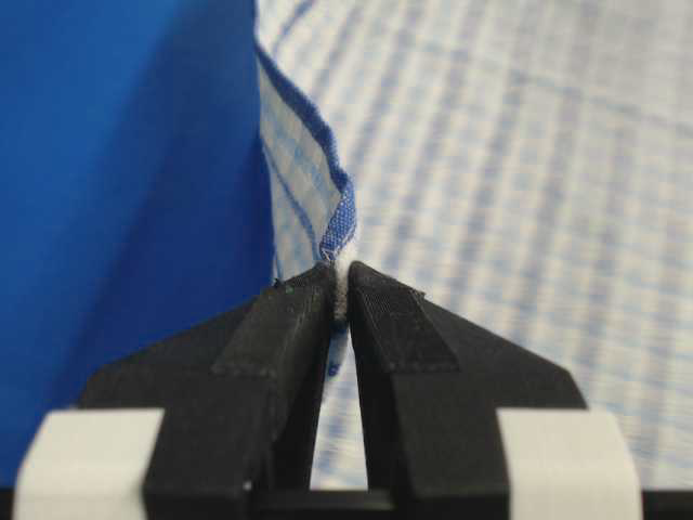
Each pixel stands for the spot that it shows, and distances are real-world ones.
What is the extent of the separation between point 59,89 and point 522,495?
0.835 ft

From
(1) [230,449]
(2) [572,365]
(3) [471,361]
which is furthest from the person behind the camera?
(2) [572,365]

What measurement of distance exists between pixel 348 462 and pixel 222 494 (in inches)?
6.60

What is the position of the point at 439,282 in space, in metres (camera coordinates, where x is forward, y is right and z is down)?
(0.257, 0.039, 0.010)

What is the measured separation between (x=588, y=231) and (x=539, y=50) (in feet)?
0.290

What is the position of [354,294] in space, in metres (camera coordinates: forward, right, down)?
(0.136, 0.004, 0.007)

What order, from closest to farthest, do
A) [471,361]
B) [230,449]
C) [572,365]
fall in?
1. [230,449]
2. [471,361]
3. [572,365]

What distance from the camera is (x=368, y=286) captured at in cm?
12.9

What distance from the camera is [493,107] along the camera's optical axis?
29.2 cm

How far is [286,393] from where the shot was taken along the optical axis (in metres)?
0.098

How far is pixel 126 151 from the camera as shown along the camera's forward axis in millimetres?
262

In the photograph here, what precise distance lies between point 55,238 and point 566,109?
0.701 feet

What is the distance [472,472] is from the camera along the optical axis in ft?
0.225

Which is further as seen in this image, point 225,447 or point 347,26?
point 347,26

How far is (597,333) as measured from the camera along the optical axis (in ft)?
0.841

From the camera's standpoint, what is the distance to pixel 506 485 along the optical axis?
66 millimetres

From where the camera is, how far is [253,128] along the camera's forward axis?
10.73 inches

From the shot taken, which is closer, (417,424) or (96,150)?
(417,424)

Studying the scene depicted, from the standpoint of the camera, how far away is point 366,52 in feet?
0.968

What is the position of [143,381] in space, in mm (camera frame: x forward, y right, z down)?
(83, -23, 15)

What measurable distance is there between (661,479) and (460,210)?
0.390ft

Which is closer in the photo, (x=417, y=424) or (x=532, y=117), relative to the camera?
(x=417, y=424)

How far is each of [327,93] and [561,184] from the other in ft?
0.338
